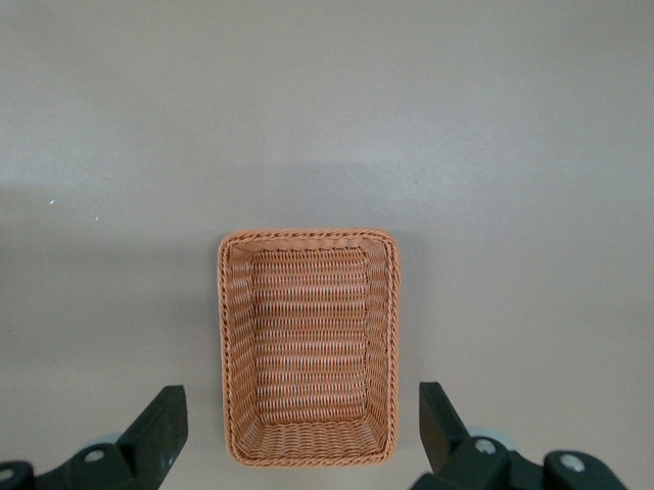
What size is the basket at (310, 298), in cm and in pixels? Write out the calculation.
Physical span ≈ 33.1 cm
Edge pixels: (308, 230), (311, 465)
Apparent span = √((311 - 308)² + (465 - 230)²) = 235 px
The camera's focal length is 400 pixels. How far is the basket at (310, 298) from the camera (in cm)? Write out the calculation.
Depth = focal length · physical span / apparent span = 400 · 33.1 / 235 = 56.3 cm
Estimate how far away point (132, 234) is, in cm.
58.2
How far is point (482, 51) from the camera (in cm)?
55.5
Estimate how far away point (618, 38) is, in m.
0.55
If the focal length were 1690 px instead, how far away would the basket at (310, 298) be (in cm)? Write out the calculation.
Depth = focal length · physical span / apparent span = 1690 · 33.1 / 235 = 238.0 cm
